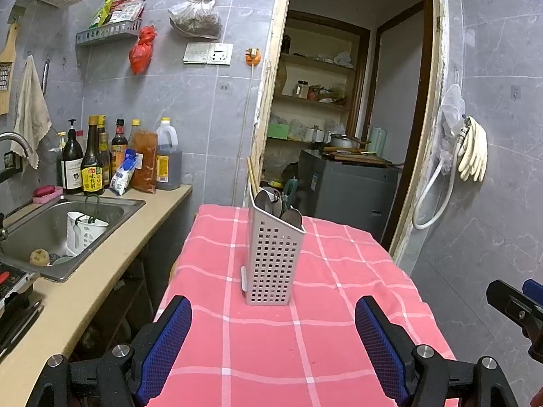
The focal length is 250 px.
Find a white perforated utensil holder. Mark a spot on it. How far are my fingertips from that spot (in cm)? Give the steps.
Where the fingertips would meet: pixel (270, 298), depth ~ 13.1 cm
White perforated utensil holder: pixel (274, 242), depth ~ 33.6 cm
Forward = object depth - fingertip depth = 33.6 - 13.1 = 20.5 cm
Right of the fingertips ~ 0.5 cm
Down from the fingertips ~ -2.2 cm
Distance = sqrt(forward**2 + right**2 + down**2) = sqrt(20.5**2 + 0.5**2 + (-2.2)**2) = 20.6 cm
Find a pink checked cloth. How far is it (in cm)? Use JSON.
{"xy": [272, 397], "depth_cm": 23.7}
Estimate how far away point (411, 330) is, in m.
0.360
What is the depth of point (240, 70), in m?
0.727
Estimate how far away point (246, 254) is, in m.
0.390
